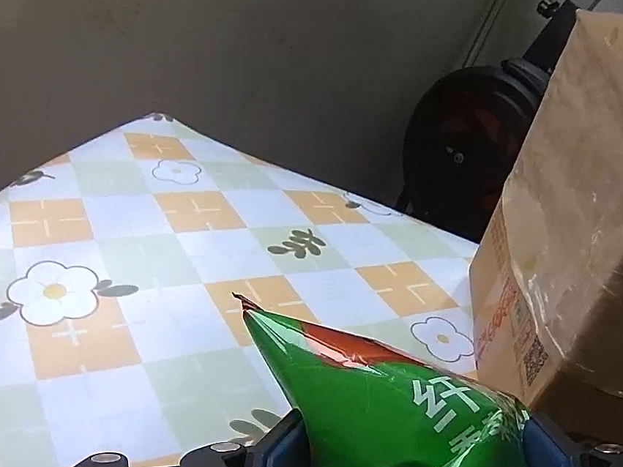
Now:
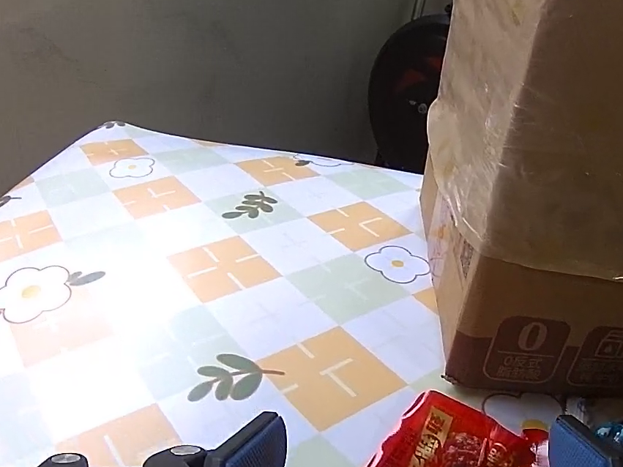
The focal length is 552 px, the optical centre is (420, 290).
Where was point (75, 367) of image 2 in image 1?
[95, 391]
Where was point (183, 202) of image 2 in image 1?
[227, 224]
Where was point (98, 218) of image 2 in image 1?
[135, 222]
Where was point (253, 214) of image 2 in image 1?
[300, 254]
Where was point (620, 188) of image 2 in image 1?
out of view
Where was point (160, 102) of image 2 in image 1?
[202, 97]
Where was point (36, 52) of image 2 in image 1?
[89, 17]
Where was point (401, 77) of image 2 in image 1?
[443, 122]
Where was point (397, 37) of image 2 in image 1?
[448, 81]
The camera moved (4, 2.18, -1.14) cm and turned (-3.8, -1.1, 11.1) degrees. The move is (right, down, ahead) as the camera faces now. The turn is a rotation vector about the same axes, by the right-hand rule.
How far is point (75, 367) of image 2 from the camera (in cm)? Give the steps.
Match in image 1: (95, 391)
Lens distortion: too large to triangulate
Depth by eye ≈ 24.7 cm
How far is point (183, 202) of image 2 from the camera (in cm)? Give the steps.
Match in image 1: (227, 224)
Lens distortion: too large to triangulate
Depth by eye ≈ 39.2 cm
